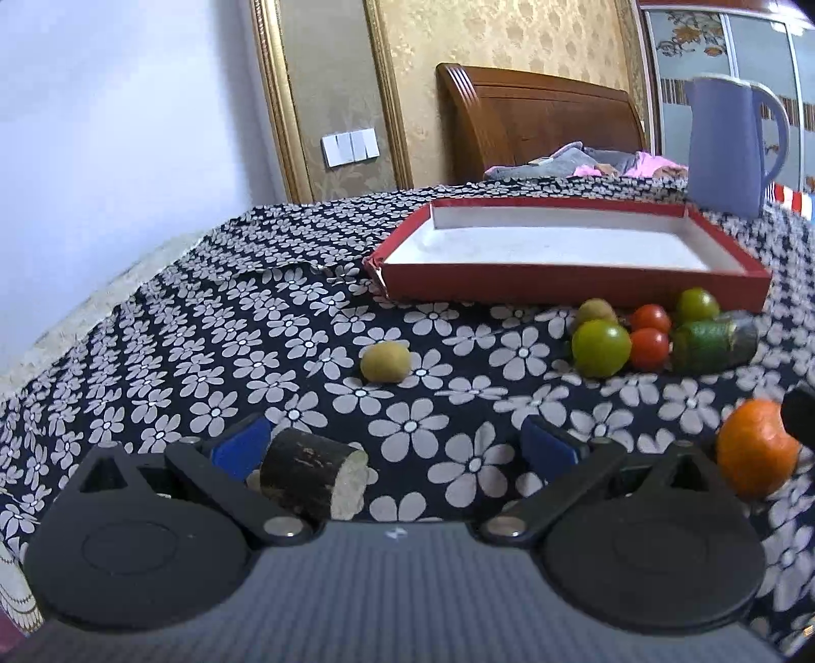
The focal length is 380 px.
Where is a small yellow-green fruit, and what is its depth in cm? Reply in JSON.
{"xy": [386, 361], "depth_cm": 21.5}
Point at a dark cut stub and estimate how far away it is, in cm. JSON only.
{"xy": [311, 477], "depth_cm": 12.0}
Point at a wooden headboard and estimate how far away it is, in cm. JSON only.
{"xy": [540, 128], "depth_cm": 137.8}
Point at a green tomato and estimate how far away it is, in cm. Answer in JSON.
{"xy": [601, 348], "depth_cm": 18.1}
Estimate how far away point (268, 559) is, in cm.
4.9
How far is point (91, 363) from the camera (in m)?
0.299
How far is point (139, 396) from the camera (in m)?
0.230
